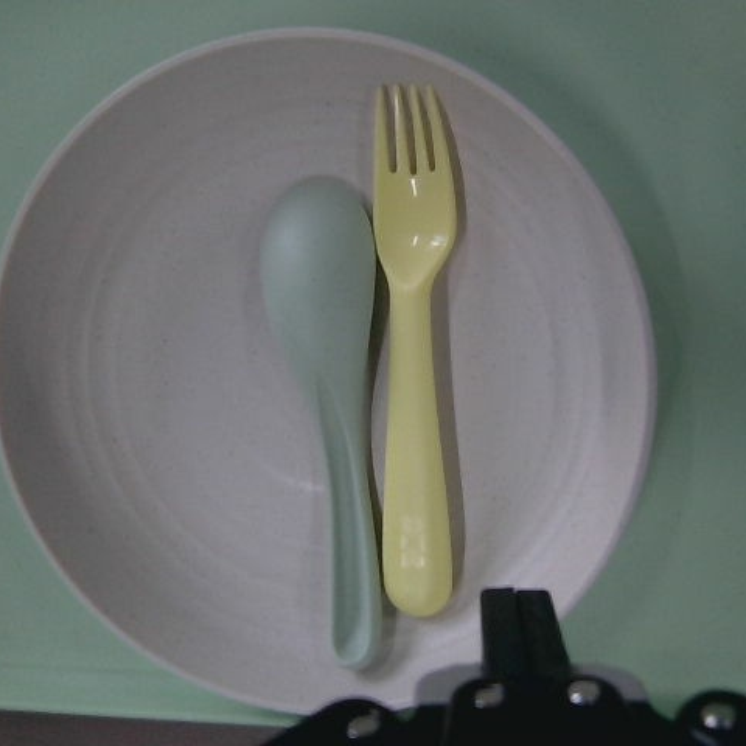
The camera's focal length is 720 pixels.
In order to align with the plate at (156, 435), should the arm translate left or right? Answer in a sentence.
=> The plate at (156, 435) is positioned to the gripper's left.
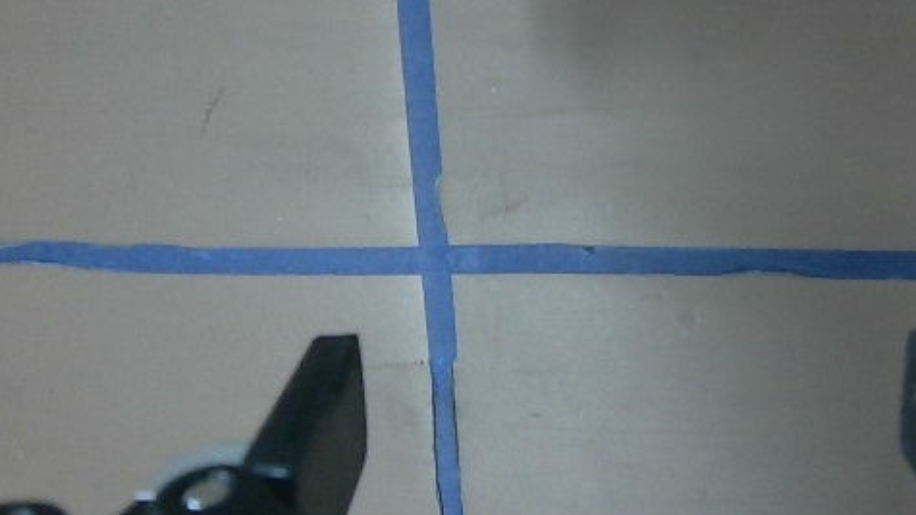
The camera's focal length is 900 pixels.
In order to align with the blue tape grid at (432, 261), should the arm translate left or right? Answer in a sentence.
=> The blue tape grid at (432, 261) is positioned to the gripper's left.
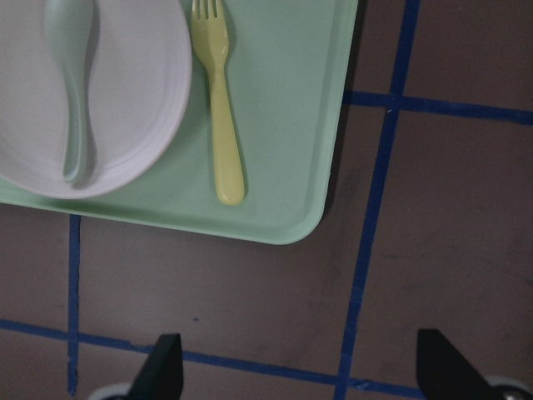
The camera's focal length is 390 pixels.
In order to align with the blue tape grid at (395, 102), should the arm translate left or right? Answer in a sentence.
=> The blue tape grid at (395, 102) is positioned to the gripper's right.
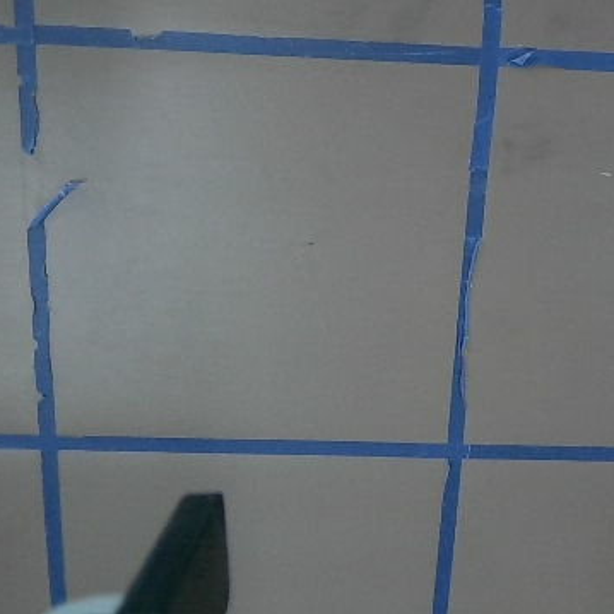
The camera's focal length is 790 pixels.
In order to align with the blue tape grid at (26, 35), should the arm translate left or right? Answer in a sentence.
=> The blue tape grid at (26, 35) is positioned to the gripper's left.
